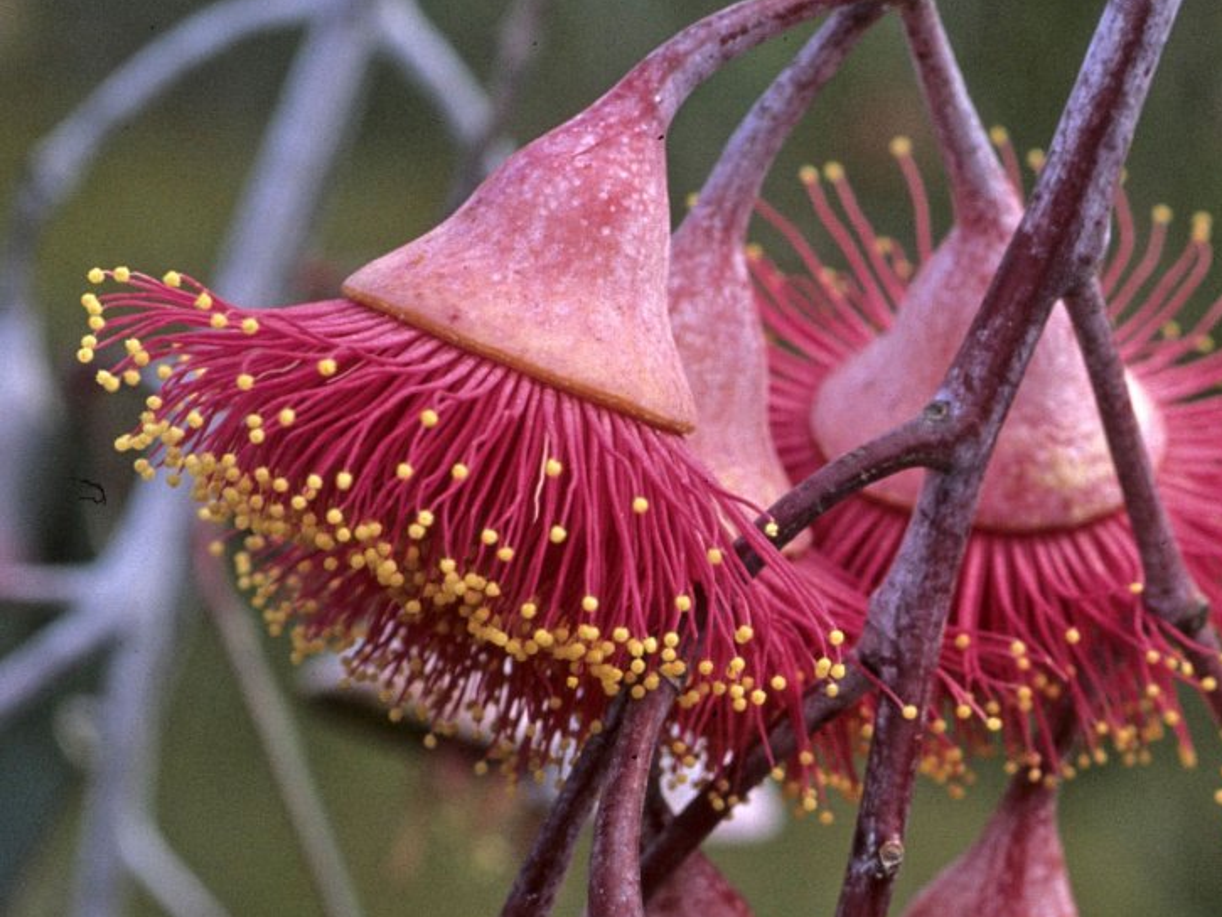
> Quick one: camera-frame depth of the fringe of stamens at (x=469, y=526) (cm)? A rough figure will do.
21 cm.
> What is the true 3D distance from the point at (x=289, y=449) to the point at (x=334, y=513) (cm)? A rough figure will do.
Around 1 cm.
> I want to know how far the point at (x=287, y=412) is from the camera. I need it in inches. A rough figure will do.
Its depth is about 8 in.
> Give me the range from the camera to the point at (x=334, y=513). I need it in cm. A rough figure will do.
The depth is 21 cm.
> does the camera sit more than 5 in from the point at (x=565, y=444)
yes
